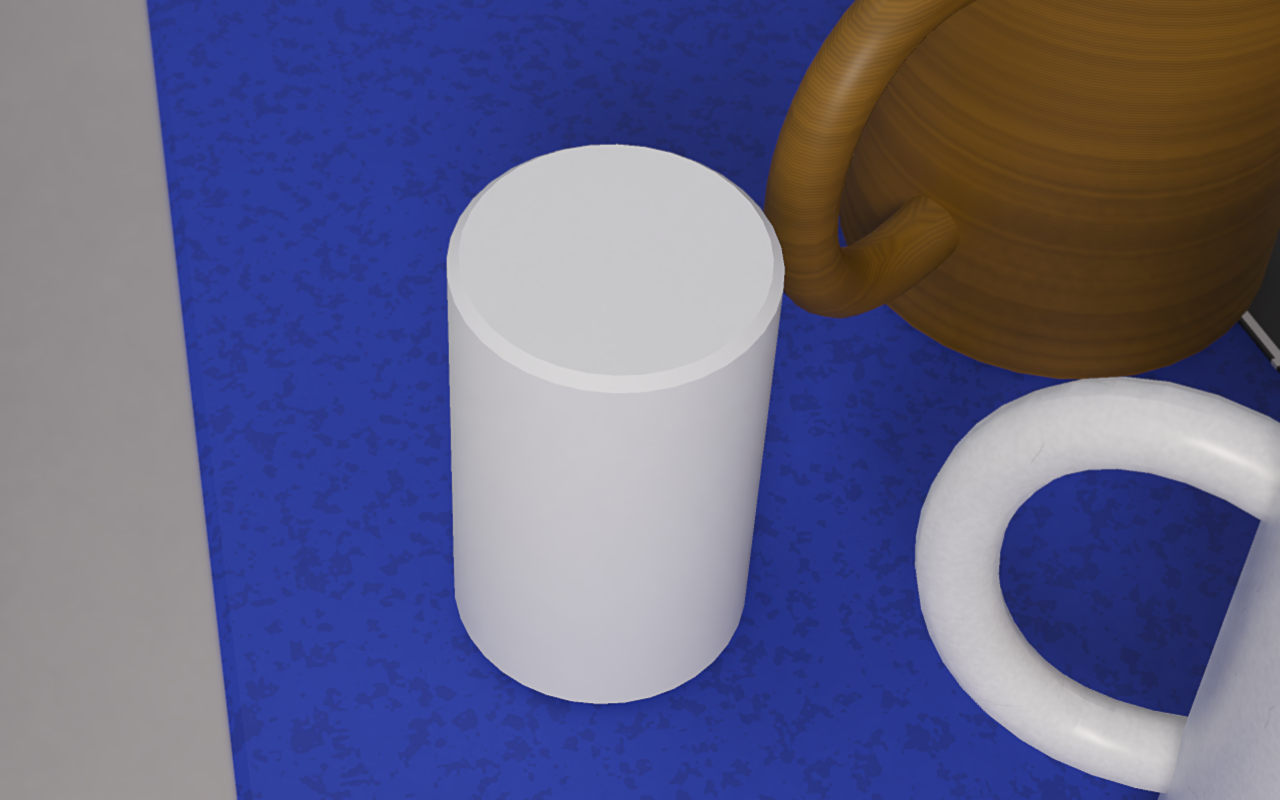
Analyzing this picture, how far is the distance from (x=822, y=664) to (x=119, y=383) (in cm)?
91.3

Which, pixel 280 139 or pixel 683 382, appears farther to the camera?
pixel 280 139

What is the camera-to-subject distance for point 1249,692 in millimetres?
281

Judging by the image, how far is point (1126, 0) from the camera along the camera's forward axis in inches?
13.17

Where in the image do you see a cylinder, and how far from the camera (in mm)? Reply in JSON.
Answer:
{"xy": [608, 416], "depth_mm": 304}

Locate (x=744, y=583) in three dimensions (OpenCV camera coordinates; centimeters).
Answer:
(1.4, 2.5, 35.4)

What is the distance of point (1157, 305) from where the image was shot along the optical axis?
14.99 inches

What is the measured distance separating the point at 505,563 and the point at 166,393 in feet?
3.006

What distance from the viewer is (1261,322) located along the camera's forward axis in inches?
15.77

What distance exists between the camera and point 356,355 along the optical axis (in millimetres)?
390

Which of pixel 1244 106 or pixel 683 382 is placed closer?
pixel 683 382

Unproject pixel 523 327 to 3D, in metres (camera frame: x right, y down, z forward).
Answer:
(-0.014, -0.008, 0.304)

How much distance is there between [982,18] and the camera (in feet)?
1.140

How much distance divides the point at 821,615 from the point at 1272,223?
0.299 ft

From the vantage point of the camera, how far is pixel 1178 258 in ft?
1.226

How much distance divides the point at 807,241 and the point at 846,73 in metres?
0.025

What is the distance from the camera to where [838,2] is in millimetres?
445

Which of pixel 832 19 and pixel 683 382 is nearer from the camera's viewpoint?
pixel 683 382
